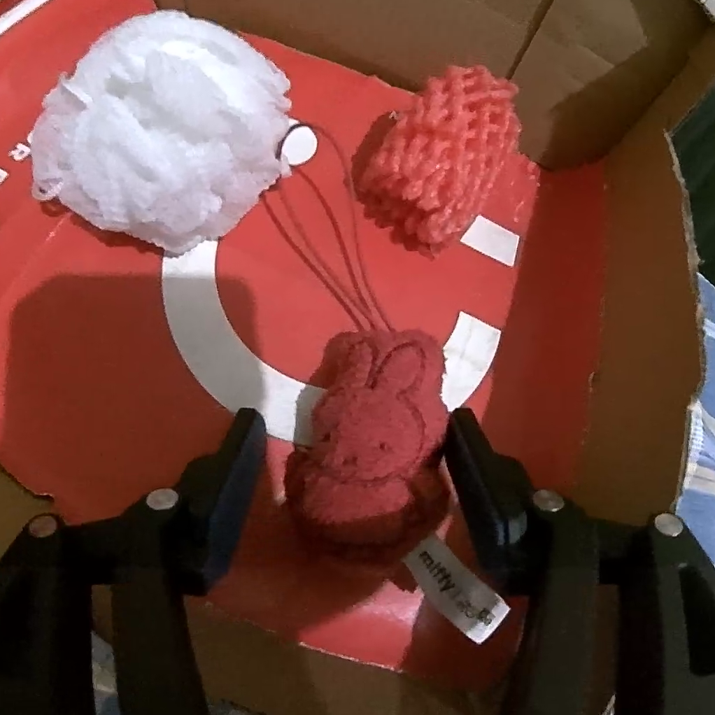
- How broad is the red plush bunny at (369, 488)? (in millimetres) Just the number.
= 36
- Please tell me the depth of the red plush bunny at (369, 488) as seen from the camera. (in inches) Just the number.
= 4.1
